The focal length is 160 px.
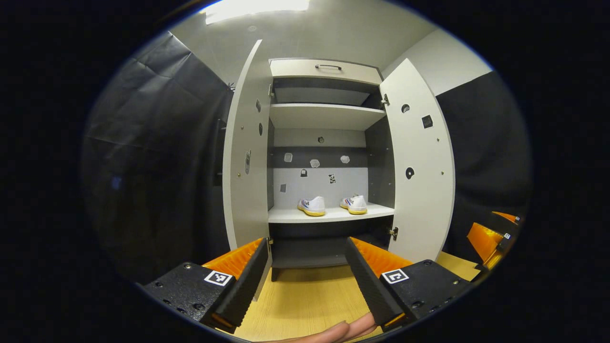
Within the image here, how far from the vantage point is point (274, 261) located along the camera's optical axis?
44.0cm

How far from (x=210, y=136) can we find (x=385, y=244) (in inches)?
44.31

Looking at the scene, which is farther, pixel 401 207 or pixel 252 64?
pixel 401 207

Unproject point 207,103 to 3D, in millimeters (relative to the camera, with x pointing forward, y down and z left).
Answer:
(698, -499, 596)

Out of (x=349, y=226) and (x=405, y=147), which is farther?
(x=349, y=226)

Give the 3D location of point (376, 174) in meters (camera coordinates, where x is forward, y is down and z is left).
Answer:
(0.633, -0.006, -0.324)

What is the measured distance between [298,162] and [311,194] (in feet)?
0.598

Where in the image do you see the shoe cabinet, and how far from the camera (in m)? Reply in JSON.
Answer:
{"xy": [326, 71], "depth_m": 0.482}

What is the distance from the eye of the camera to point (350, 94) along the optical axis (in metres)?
0.605

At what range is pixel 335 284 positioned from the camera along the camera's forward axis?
415 mm

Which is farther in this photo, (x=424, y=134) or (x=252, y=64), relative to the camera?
(x=424, y=134)

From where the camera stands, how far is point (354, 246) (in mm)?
121

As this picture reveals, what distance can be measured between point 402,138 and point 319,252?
55.1cm

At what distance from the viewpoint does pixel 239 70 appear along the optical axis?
38.64 inches

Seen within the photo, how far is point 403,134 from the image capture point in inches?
16.08

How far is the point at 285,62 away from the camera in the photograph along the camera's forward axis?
19.05 inches

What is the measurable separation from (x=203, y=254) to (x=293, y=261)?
1.839 feet

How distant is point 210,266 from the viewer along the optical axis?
0.247 feet
